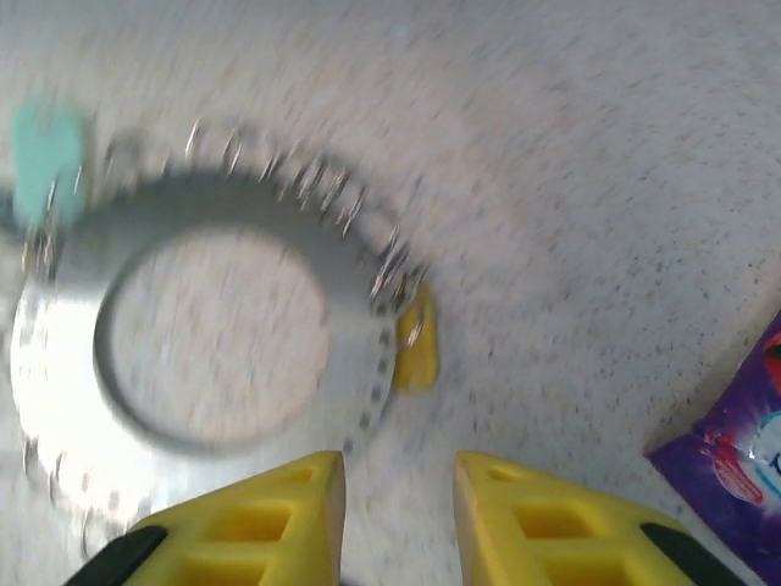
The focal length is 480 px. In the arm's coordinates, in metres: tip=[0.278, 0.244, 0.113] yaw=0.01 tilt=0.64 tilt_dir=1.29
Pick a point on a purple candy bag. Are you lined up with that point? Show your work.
Purple candy bag: at (723, 466)
Spot straight below the gripper: (345, 421)
Offset right in the picture ~ 0.159 m
Offset up in the picture ~ -0.023 m
Picture right, in the arm's axes = (cos(yaw), sin(yaw)) = (cos(0.01), sin(0.01)) = (1.000, 0.010)
Picture up, in the arm's axes = (-sin(yaw), cos(yaw)) = (-0.010, 1.000)
Move = offset right * picture right + offset up * picture up = 0.159 * (1.000, 0.010) + (-0.023) * (-0.010, 1.000) = (0.159, -0.021) m
Goal = tip + move = (0.278, 0.244) + (0.159, -0.021) = (0.437, 0.223) m
Distance to move = sqrt(0.159**2 + (-0.021)**2) = 0.160 m
Lined up (within 0.02 m)? 0.160 >= 0.02, so no
